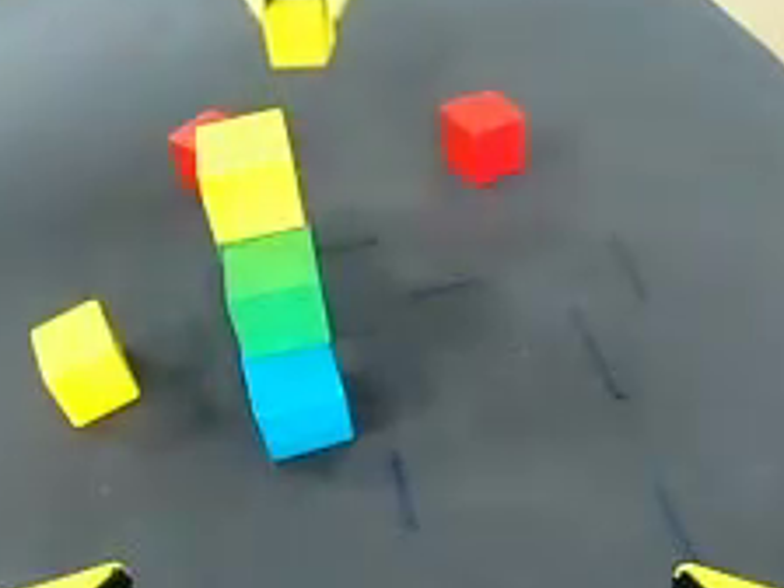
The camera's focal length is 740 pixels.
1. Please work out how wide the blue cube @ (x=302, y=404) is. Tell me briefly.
My estimate is 3.1 cm.
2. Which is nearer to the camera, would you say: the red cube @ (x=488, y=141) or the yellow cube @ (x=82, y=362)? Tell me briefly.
Looks like the yellow cube.
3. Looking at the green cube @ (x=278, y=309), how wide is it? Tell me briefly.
2.9 cm wide.
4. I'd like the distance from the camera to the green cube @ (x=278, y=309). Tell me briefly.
Estimated at 22.7 cm.
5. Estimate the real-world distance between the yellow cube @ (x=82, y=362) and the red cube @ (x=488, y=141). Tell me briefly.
About 20.2 cm.
